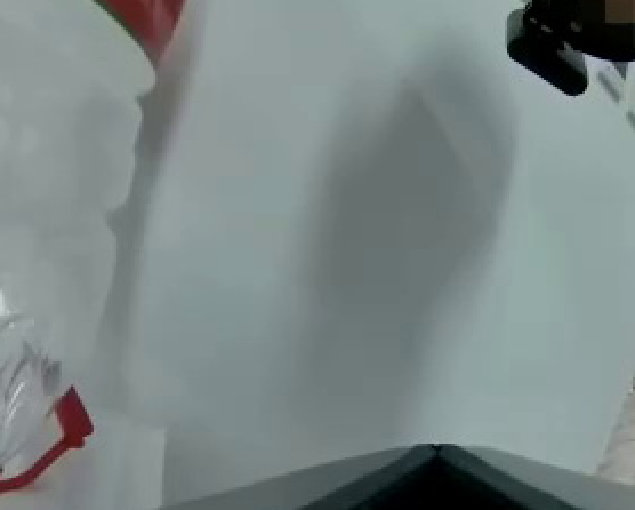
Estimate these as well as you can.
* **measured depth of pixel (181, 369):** 11.1 inches
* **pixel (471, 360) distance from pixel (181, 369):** 12.4 inches
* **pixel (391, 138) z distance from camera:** 12.3 inches
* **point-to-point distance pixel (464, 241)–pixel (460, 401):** 8.2 inches
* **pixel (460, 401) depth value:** 15.1 inches
